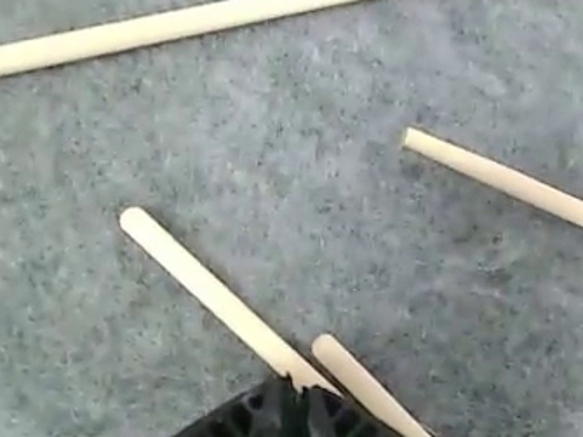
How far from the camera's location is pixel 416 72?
19.1 cm

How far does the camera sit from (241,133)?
0.176 m

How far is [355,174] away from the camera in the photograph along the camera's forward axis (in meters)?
0.179

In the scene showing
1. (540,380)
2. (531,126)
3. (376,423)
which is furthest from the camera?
(531,126)

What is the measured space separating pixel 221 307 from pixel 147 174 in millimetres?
32

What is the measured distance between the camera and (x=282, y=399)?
12.4 cm

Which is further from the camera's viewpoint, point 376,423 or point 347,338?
point 347,338

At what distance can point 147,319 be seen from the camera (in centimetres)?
15.8

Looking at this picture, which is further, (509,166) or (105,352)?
(509,166)

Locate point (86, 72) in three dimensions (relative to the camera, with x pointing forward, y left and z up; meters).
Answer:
(0.171, 0.042, 0.030)

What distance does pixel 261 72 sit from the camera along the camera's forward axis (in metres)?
0.181

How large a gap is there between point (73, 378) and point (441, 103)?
0.105m

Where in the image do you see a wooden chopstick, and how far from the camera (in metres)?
[209,295], 0.160 metres

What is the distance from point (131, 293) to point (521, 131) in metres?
0.102

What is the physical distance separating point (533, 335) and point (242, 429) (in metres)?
0.085

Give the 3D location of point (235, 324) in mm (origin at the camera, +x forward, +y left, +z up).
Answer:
(159, 11, -22)

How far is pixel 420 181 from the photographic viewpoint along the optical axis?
183 millimetres

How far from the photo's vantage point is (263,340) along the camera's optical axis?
15.9 cm
